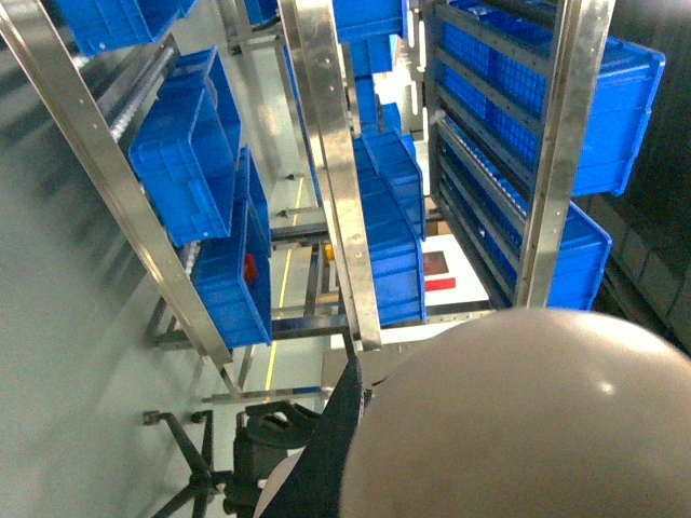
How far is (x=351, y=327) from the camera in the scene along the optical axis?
1.34m

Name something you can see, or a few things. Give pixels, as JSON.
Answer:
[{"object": "wheeled black stand", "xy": [200, 463]}]

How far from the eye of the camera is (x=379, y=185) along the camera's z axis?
1.54 metres

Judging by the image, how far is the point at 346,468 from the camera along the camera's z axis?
0.08 meters

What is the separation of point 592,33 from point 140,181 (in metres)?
1.03

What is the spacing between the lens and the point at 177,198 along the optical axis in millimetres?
1063

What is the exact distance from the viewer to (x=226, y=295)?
4.175 ft

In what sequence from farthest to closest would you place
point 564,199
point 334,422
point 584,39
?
1. point 564,199
2. point 584,39
3. point 334,422

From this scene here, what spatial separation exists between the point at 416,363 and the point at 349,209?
985 millimetres

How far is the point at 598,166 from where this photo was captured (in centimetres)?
104.5

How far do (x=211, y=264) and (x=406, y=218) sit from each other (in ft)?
1.97

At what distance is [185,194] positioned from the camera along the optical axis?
1.06 m

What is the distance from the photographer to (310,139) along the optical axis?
37.25 inches

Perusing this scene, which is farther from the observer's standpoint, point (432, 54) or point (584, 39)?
point (432, 54)

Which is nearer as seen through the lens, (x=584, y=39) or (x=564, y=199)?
(x=584, y=39)

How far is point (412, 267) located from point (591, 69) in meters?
0.63

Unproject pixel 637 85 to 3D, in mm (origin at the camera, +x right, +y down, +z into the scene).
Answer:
(594, -387, 917)

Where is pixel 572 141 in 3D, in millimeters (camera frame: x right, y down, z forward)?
(474, -278, 952)
